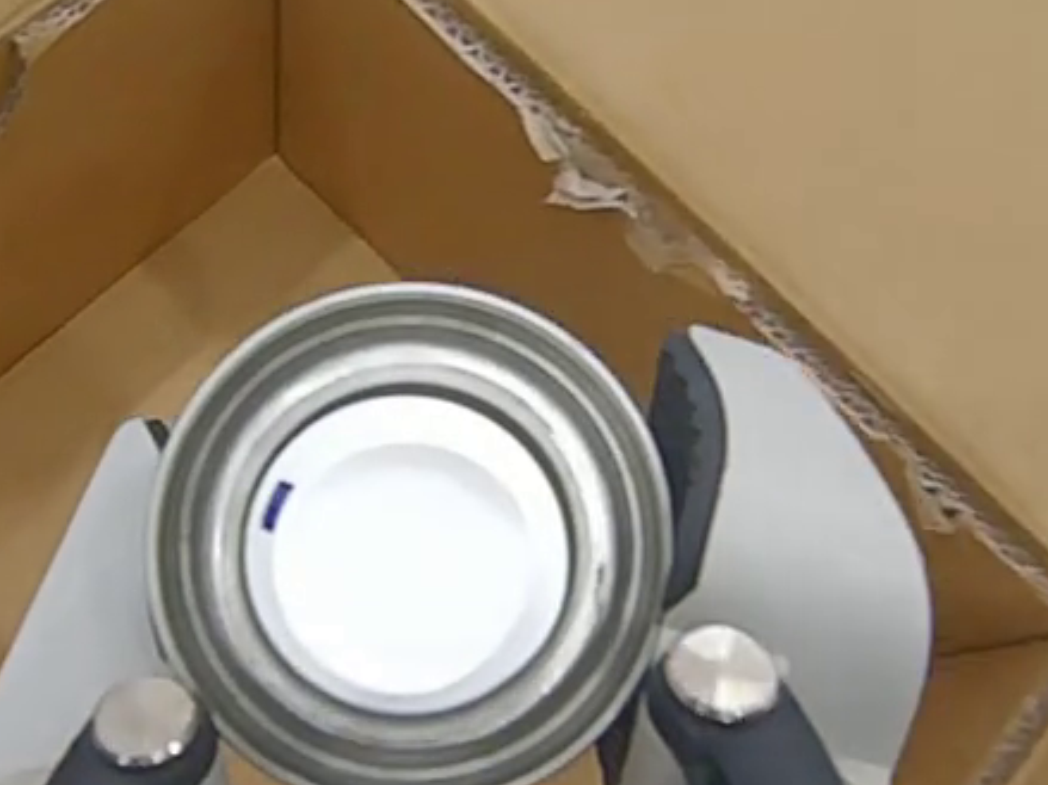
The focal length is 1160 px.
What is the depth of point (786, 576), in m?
0.09
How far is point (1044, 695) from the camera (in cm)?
28.3
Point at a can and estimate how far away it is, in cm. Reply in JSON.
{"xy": [407, 530], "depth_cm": 9.3}
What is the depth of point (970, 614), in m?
0.31
